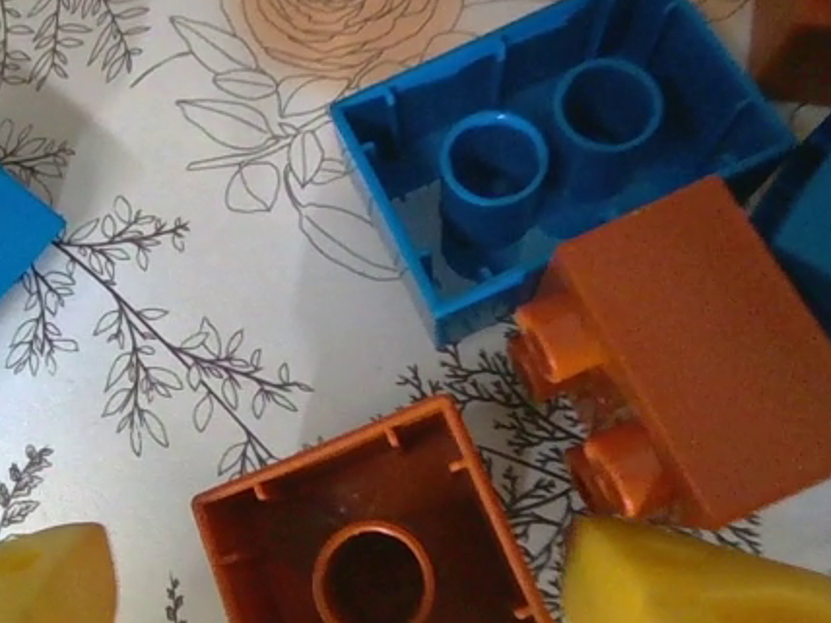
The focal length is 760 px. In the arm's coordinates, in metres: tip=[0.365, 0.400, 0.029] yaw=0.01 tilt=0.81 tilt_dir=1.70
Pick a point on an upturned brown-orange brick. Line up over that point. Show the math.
Upturned brown-orange brick: at (373, 579)
Where the gripper would land: (339, 558)
Offset right in the picture ≈ 0.005 m
Offset up in the picture ≈ -0.002 m
Picture right, in the arm's axes = (cos(yaw), sin(yaw)) = (cos(0.01), sin(0.01)) = (1.000, 0.010)
Picture up, in the arm's axes = (-sin(yaw), cos(yaw)) = (-0.010, 1.000)
Move = offset right × picture right + offset up × picture up = 0.005 × (1.000, 0.010) + (-0.002) × (-0.010, 1.000) = (0.005, -0.002) m
New position = tip + move = (0.365, 0.400) + (0.005, -0.002) = (0.370, 0.398) m
Distance to move = √(0.005² + (-0.002)²) = 0.005 m
Lined up before moving (within 0.02 m)? 0.005 < 0.02, so yes
